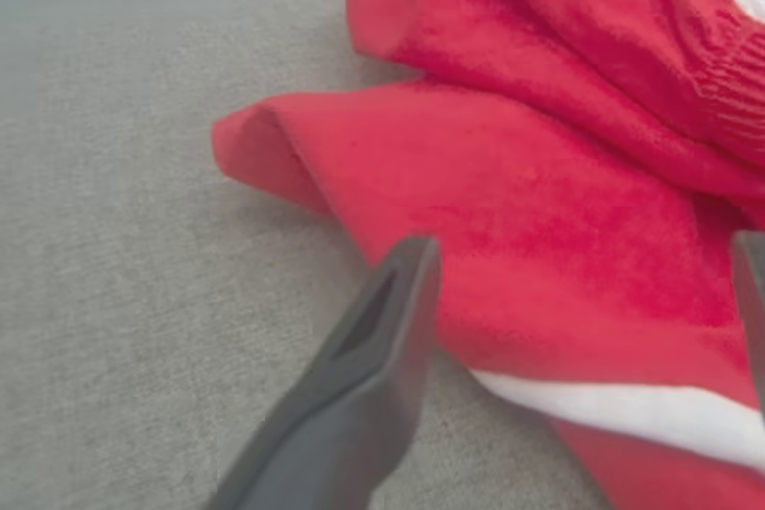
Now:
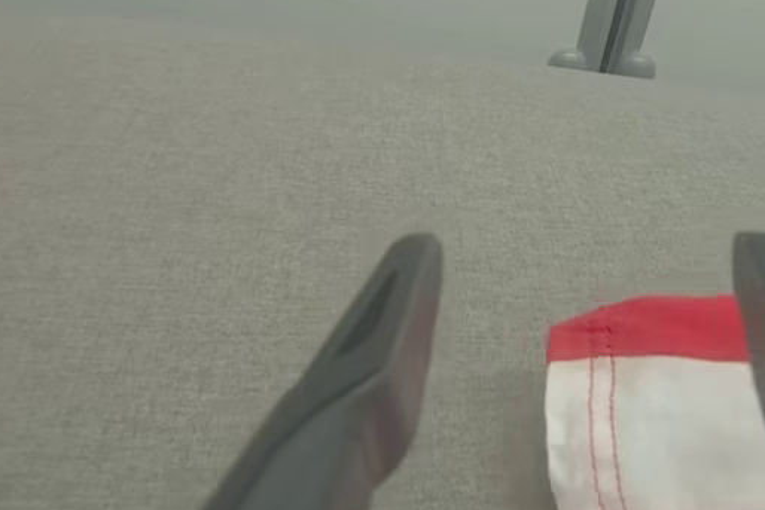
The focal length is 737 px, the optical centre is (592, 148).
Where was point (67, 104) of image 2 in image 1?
out of view
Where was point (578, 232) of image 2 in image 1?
[99, 358]
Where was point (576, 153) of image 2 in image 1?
[131, 184]
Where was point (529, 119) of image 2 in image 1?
[57, 139]
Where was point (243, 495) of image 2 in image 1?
on the gripper
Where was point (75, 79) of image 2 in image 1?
out of view
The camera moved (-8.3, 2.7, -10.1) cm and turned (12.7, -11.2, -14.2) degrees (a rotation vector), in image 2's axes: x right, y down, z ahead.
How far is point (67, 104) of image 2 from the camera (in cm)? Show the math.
Same point in image 1: out of view, so can't triangulate
Depth ~ 26.9 cm
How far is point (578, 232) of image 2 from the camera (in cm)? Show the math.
Same point in image 1: (99, 358)
Lens distortion: small
With the camera's turn undone = (99, 358) rotated by (-12.7, 11.2, 14.2) degrees = (207, 403)
Disparity in x = 207 - 578 = -371 px
Pixels from centre = 207 - 592 = -385 px
Depth = (focal length * move right - pixels from centre * move ahead) / disparity = (737 * (-8.3) - (-385) * (-10.1)) / (-371) = (-6117.1 - 3888.5) / (-371) = -10005.6 / (-371) = 27.0 cm
